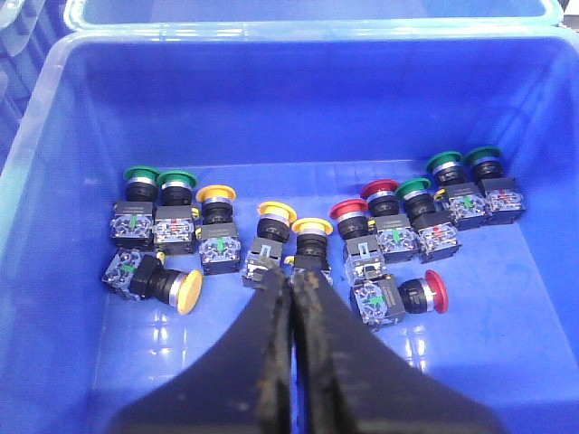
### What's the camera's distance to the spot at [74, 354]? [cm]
about 32.1 cm

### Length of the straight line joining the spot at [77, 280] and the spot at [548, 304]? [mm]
about 400 mm

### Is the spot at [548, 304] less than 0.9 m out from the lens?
yes

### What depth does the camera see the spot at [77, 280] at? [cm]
about 33.0 cm

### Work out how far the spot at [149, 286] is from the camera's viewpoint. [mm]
about 373 mm

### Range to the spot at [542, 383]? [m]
about 0.370 m

